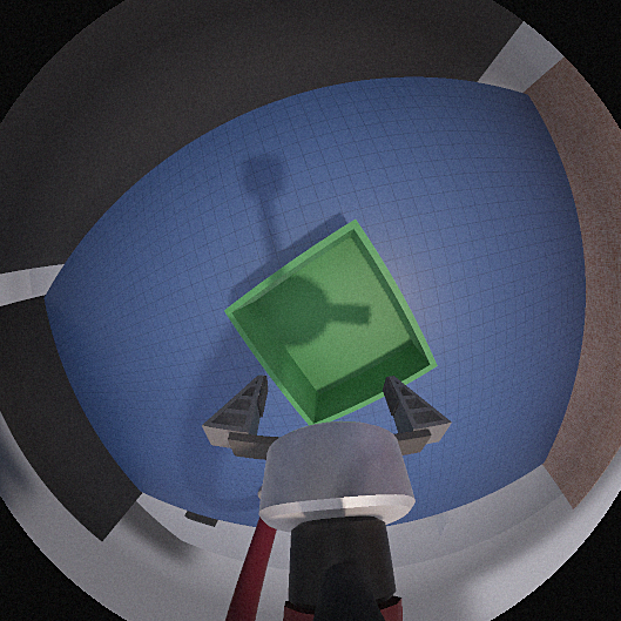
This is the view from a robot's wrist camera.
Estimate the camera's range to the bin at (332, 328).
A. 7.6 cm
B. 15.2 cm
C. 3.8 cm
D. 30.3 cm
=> D.
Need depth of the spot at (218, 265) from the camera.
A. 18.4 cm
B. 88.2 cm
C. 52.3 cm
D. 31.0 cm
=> D.
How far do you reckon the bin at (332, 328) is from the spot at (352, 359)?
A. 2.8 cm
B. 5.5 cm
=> B.
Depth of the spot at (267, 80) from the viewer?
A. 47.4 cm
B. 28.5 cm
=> B.
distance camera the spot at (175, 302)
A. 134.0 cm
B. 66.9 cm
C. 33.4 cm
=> C.
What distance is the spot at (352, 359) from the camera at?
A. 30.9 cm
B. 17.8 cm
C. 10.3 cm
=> A.
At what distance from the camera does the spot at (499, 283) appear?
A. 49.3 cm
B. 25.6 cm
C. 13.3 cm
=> B.
